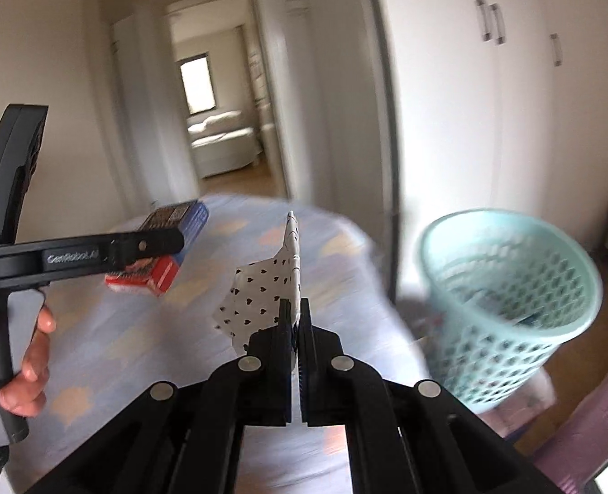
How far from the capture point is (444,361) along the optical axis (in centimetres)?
30.4

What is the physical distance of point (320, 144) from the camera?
1.112 metres

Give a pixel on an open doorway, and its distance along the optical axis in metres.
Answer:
(213,128), 4.122 metres

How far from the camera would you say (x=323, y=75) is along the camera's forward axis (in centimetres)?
93.5

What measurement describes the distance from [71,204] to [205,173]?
3059mm

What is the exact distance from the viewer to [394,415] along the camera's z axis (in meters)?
0.054

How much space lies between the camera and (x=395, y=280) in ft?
2.483

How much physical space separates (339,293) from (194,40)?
5545 millimetres

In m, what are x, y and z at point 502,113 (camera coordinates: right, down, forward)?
(0.560, -0.367, 0.565)

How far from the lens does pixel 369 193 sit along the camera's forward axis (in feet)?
2.565

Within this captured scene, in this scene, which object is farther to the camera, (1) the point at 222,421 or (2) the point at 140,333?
(2) the point at 140,333

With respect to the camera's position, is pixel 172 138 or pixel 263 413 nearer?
pixel 263 413

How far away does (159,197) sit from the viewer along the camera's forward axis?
2.236m

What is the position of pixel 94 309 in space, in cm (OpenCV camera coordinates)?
(-26.9, 8.2, 27.9)

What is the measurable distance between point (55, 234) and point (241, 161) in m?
3.261

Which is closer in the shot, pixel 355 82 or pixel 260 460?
pixel 260 460

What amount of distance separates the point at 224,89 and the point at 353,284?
5.332 metres

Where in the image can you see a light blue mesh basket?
(508, 304)

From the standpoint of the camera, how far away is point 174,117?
1.959 metres
